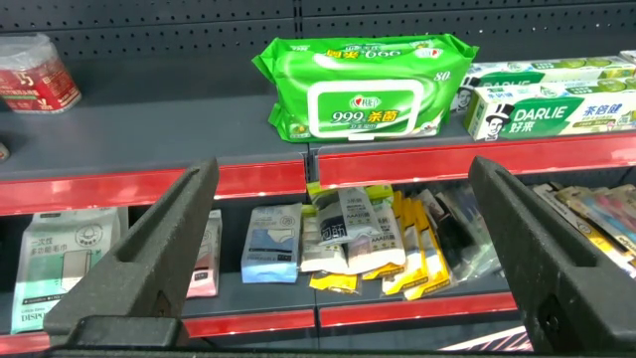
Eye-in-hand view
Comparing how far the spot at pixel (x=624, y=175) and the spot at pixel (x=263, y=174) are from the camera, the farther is the spot at pixel (x=624, y=175).
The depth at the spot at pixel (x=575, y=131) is 37.5 centimeters.
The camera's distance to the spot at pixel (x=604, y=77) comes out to 38.6 centimeters.
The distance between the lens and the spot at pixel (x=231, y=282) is 72.4 centimeters.
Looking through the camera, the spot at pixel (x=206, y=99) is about 46.1 centimeters away.
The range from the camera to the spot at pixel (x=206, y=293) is 69.7 centimeters.
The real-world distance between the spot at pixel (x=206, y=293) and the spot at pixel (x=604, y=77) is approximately 75.4 centimeters.
